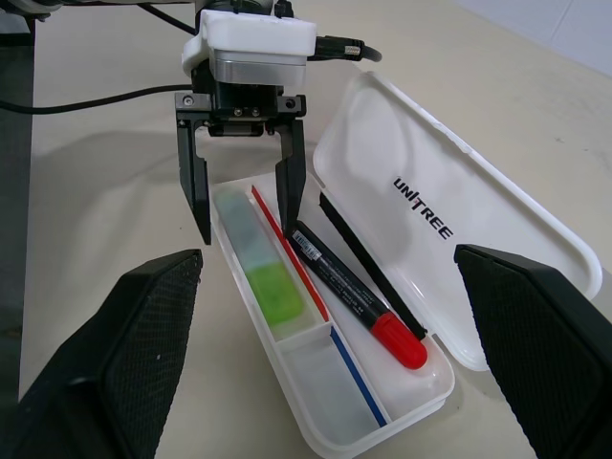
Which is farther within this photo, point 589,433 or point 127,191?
point 127,191

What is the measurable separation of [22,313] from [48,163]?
13.8 centimetres

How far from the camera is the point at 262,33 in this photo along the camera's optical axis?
0.469ft

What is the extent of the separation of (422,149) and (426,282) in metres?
0.079

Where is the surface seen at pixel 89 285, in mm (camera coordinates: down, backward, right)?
(34, -224, -127)

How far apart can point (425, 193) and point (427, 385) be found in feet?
0.352

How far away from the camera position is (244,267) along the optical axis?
0.240 meters

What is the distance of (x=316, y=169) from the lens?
0.307m

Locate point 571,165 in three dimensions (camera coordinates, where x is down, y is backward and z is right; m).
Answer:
(-0.061, -0.360, 0.261)

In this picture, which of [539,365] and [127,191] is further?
[127,191]

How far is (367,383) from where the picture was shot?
7.76 inches

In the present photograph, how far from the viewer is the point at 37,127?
323 mm

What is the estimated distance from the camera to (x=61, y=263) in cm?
23.3

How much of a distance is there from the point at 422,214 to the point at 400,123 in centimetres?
5.9

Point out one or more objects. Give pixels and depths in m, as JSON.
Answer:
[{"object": "pencil case", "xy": [449, 205], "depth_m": 0.207}, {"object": "green marker", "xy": [259, 269], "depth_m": 0.238}, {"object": "red marker", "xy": [354, 297], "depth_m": 0.225}]

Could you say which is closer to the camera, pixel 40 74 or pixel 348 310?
pixel 348 310

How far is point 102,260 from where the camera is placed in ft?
0.776

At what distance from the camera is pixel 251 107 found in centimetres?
20.8
